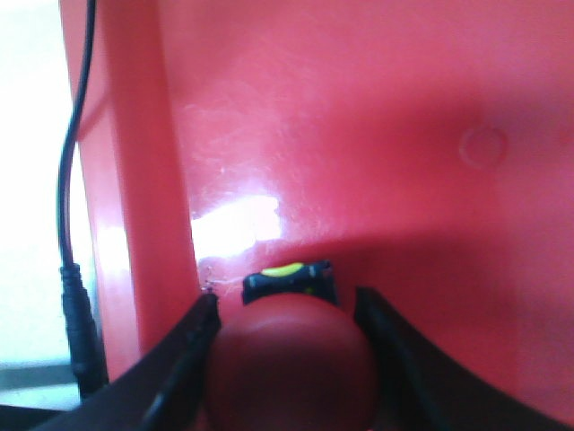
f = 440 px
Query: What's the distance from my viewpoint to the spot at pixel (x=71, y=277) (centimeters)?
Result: Depth: 17 centimeters.
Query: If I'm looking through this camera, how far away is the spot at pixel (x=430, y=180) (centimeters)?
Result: Maybe 17 centimeters.
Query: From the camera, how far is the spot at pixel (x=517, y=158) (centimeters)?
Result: The depth is 17 centimeters.
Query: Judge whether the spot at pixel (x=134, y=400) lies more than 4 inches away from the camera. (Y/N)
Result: N
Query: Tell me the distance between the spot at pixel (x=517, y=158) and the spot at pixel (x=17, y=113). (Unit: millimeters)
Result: ~196 millimeters
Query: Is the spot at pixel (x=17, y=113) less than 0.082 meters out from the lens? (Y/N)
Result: N
